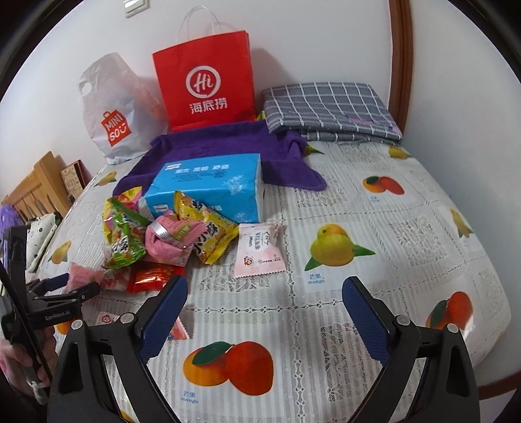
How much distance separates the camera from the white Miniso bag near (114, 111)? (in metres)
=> 0.347 metres
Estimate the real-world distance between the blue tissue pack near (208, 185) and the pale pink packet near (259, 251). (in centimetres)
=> 9.7 centimetres
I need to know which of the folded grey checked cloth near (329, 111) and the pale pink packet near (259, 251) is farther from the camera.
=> the folded grey checked cloth
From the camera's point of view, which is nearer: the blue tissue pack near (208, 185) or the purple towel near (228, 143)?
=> the blue tissue pack
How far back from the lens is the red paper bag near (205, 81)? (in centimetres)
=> 37.1 centimetres
